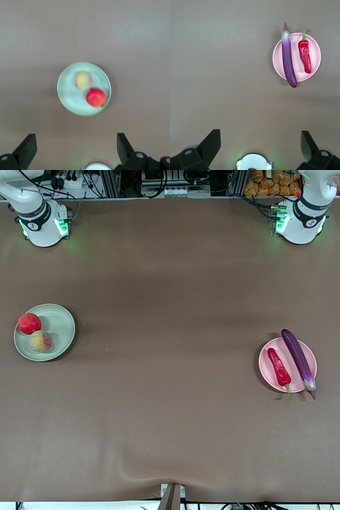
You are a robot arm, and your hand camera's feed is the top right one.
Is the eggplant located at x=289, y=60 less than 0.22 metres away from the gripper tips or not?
No.
